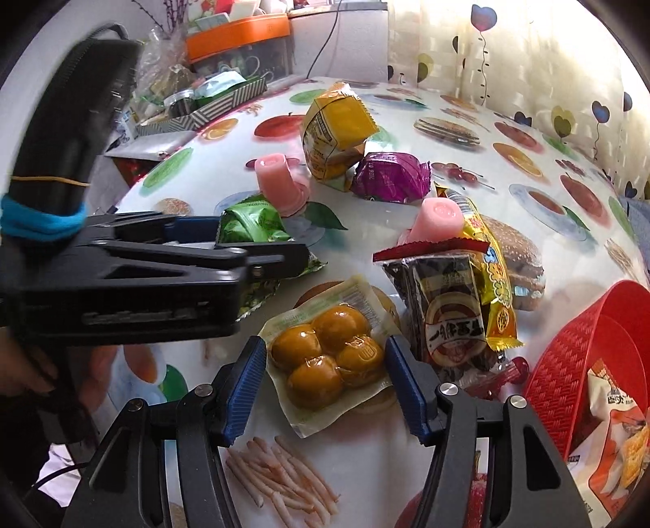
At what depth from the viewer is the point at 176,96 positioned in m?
0.356

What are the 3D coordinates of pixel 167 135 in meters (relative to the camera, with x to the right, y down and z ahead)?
(-0.349, -0.314, 0.409)

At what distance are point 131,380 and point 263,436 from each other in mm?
109

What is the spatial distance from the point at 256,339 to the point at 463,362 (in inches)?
4.20

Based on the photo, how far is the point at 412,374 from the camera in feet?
0.270

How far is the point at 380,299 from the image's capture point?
0.472ft

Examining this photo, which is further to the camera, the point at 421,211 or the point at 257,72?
the point at 257,72

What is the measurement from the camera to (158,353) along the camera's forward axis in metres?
0.140

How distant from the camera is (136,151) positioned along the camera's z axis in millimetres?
412

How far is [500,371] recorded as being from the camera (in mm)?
109

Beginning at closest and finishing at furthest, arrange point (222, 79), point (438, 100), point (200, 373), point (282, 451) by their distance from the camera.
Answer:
1. point (282, 451)
2. point (200, 373)
3. point (438, 100)
4. point (222, 79)

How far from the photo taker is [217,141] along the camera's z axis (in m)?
0.299

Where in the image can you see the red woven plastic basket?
(569, 353)

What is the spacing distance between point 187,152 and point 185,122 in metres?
0.156

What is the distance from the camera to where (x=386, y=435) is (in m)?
0.105

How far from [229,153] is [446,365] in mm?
315

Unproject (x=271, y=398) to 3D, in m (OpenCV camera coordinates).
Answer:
(-0.029, 0.066, 0.122)
